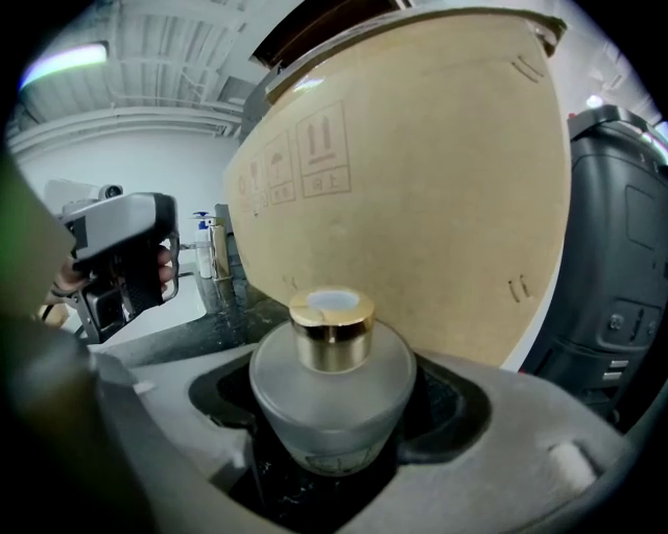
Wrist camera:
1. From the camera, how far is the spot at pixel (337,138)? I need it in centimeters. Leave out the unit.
9.4
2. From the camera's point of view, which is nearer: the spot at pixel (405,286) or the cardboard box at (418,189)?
cardboard box at (418,189)
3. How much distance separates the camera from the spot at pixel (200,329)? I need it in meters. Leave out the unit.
0.178
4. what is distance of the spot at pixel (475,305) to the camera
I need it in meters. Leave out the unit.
0.077
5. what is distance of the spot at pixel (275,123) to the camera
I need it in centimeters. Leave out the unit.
12.4
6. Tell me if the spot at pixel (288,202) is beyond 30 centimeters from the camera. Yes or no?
no
